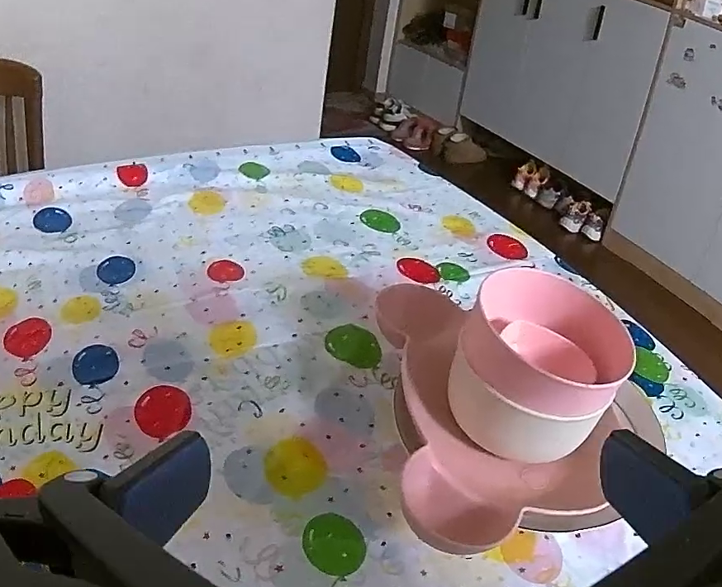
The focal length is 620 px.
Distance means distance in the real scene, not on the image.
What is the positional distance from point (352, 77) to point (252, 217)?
301.0 centimetres

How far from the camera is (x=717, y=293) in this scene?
1964mm

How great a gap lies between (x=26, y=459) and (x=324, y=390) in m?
0.23

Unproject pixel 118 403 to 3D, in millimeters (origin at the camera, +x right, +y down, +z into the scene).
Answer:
(-180, 81, 428)

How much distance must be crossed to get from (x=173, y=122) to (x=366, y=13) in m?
2.20

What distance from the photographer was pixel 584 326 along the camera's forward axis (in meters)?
0.42

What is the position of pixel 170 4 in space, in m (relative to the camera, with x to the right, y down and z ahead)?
(-0.447, -0.658, 1.266)

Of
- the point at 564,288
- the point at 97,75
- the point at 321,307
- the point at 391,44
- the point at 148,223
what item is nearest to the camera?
the point at 564,288

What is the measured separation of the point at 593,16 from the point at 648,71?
34.2 centimetres

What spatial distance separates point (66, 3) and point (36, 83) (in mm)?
229

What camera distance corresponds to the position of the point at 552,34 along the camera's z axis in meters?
2.34

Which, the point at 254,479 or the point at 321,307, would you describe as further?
the point at 321,307

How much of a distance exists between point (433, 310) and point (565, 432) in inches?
6.15

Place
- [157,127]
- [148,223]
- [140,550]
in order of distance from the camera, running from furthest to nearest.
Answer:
[157,127] > [148,223] > [140,550]

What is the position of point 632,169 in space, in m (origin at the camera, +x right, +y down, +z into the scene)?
(1.032, -0.478, 2.175)

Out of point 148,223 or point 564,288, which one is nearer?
point 564,288

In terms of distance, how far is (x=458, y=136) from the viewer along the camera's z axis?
114.08 inches

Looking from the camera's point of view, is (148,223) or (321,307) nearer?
(321,307)

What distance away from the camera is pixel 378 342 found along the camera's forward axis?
1.720 ft

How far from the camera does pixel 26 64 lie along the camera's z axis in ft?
3.46

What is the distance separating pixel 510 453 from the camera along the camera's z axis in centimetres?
38.3

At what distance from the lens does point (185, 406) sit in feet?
1.44

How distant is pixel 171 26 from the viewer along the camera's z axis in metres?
1.30
